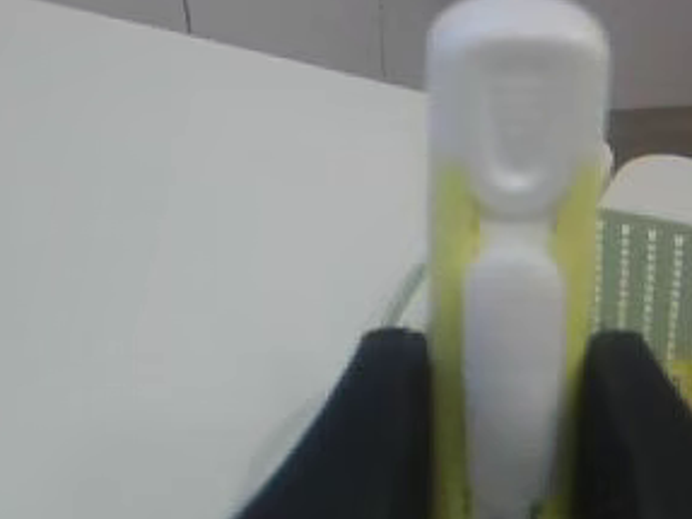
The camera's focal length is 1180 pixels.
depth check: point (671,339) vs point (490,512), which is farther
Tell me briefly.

Probably point (671,339).

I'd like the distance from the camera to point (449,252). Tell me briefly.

That's 10.3 centimetres.

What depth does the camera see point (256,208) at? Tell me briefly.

65.7 centimetres from the camera.

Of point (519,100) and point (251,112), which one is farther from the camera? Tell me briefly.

Point (251,112), I'd say.

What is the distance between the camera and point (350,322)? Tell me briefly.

The depth is 57.5 centimetres.

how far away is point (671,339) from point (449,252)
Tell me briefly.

Looks like 40.7 centimetres.

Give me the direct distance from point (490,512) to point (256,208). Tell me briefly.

Best guess: 55.2 centimetres.

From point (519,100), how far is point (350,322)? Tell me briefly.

I get 48.0 centimetres.

